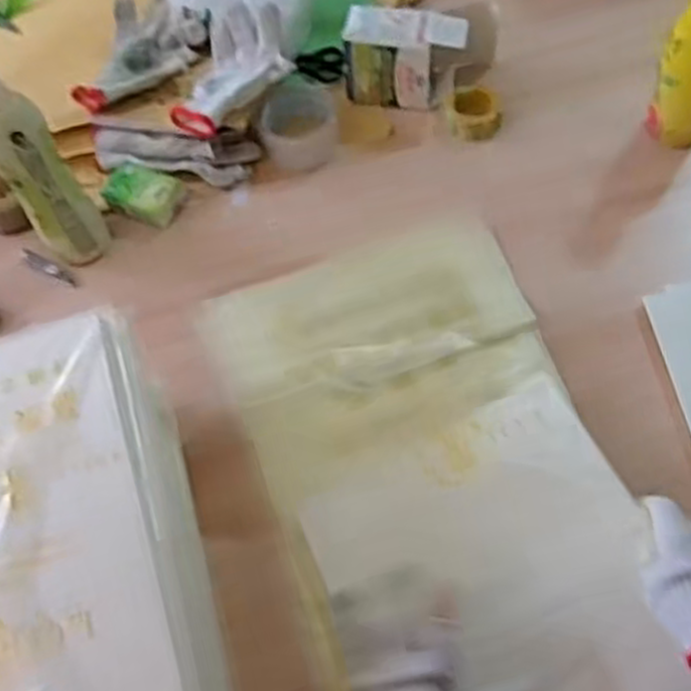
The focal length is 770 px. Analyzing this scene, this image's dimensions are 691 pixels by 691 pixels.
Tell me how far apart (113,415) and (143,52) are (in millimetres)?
530

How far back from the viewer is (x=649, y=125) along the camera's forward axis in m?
0.872

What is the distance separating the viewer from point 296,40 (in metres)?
0.945

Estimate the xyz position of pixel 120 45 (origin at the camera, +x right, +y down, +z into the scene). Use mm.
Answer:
(-257, -345, 975)

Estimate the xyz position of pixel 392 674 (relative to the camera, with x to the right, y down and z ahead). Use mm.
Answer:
(33, 234, 525)

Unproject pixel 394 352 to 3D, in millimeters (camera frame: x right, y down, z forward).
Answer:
(46, 8, 703)

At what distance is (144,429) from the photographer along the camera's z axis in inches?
23.54

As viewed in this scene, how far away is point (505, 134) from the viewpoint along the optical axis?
93.9cm

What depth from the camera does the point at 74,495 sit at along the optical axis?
565mm

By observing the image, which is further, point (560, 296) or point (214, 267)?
point (214, 267)

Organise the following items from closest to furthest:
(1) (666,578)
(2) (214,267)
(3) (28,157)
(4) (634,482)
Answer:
1. (1) (666,578)
2. (4) (634,482)
3. (3) (28,157)
4. (2) (214,267)

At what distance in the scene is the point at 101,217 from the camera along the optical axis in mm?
868

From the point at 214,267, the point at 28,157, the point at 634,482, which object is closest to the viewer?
the point at 634,482

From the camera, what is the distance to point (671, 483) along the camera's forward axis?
0.661m

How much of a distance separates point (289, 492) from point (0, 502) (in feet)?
0.726

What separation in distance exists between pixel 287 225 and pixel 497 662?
1.833ft

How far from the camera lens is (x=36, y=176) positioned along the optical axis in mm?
765

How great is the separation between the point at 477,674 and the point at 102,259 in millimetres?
579

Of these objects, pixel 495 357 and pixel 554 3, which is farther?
pixel 554 3

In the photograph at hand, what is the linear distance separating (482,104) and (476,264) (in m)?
0.243

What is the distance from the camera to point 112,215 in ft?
2.874

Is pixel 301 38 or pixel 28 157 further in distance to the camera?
pixel 301 38

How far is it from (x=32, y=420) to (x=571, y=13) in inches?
31.81
